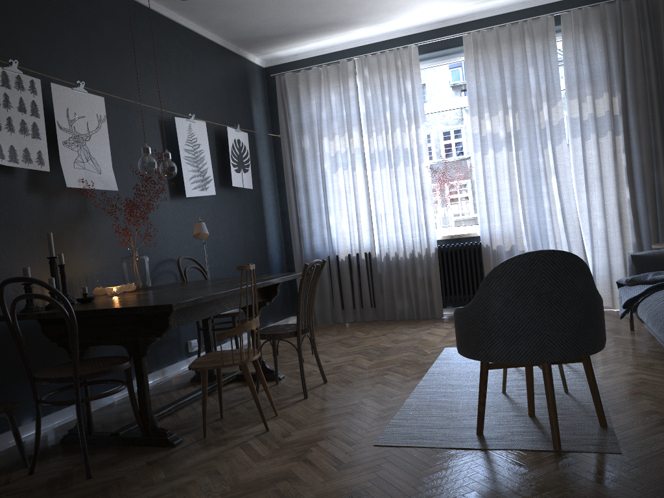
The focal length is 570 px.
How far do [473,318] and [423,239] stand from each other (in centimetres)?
347

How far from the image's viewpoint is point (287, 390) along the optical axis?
12.1ft

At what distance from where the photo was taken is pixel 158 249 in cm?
450

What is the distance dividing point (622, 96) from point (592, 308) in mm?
3595

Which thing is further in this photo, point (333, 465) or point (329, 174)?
point (329, 174)

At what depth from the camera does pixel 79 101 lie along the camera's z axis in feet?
12.2

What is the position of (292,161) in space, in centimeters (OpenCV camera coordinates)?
(-44, -107, 633)

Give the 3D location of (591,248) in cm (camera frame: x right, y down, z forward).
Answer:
(240, -9, 534)

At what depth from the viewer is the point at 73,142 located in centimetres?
365

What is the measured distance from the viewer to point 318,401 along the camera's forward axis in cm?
337

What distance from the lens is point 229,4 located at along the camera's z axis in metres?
4.89

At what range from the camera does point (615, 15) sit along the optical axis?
515 centimetres

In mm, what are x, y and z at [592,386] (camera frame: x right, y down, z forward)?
(1128, 555, 2492)

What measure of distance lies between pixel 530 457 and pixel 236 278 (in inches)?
95.6

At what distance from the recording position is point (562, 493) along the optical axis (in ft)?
6.39

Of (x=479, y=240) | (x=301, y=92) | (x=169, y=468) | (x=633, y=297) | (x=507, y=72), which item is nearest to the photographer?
(x=169, y=468)

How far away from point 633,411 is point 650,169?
3209 mm

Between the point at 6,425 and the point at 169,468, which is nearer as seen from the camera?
the point at 169,468

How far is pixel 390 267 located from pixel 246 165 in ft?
5.94

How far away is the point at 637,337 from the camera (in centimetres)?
411

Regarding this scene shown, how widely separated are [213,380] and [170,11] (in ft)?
10.2

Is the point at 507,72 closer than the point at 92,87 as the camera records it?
No

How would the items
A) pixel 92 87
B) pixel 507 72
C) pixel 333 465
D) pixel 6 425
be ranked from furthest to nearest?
pixel 507 72
pixel 92 87
pixel 6 425
pixel 333 465
